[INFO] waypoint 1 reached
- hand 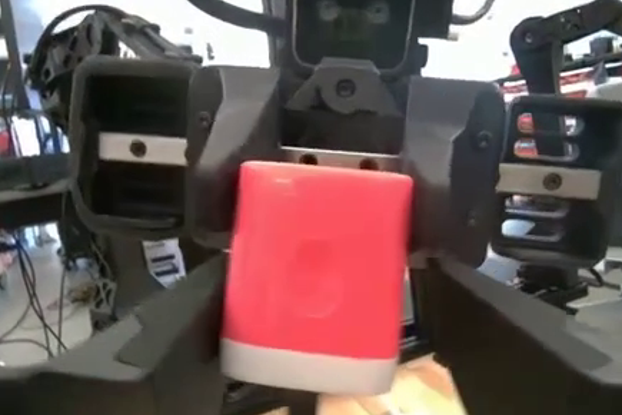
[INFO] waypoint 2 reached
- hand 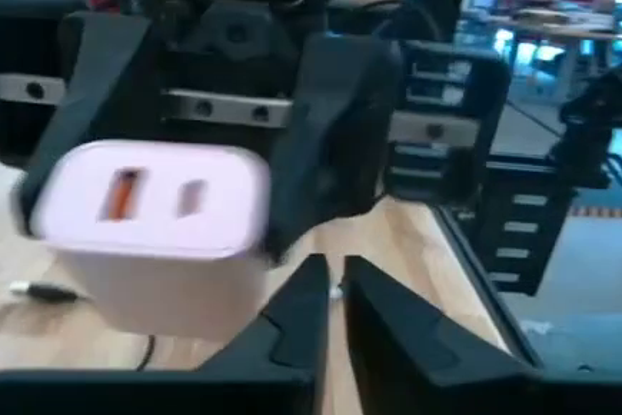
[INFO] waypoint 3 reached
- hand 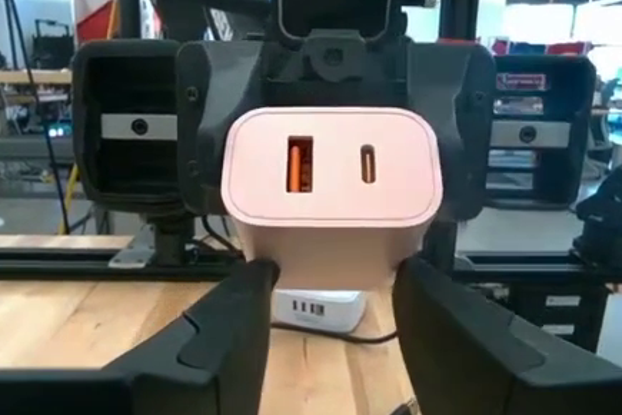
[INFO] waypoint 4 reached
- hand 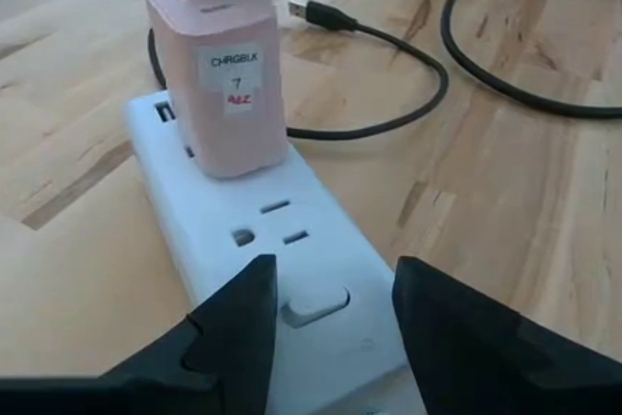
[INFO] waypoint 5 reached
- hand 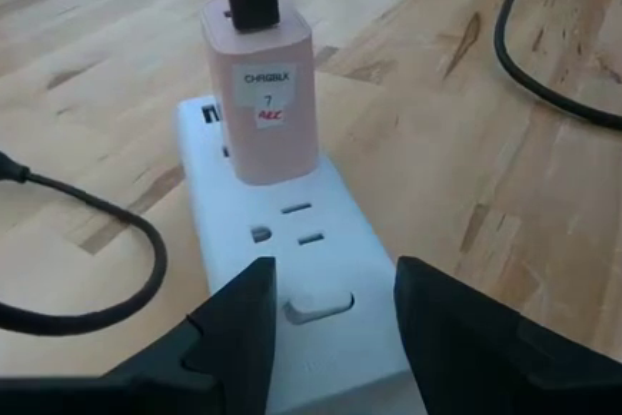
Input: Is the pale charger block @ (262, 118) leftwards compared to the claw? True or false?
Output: True.
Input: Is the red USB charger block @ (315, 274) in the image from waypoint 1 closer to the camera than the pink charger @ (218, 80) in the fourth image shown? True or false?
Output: True.
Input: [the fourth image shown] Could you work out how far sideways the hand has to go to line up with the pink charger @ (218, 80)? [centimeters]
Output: Left: 3.0 cm.
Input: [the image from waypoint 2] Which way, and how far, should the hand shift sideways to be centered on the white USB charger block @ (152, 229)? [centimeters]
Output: Left: 3.7 cm.
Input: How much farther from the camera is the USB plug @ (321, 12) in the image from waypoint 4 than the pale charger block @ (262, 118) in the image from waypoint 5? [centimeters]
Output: 16.1 cm.
